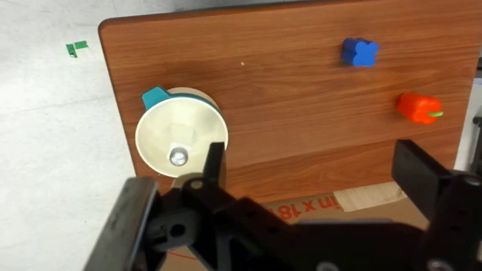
width of the orange-red pepper? Give it in inches. Leave out the unit. 1.7
how wide would u say the blue flower-shaped block is
Give it in inches. Leave out the unit. 1.9
How far away from the viewer does the orange-red pepper sit? Give it in inches. Leave out the unit. 19.2
The blue flower-shaped block — depth? Give it in inches. Leave out the unit. 17.6
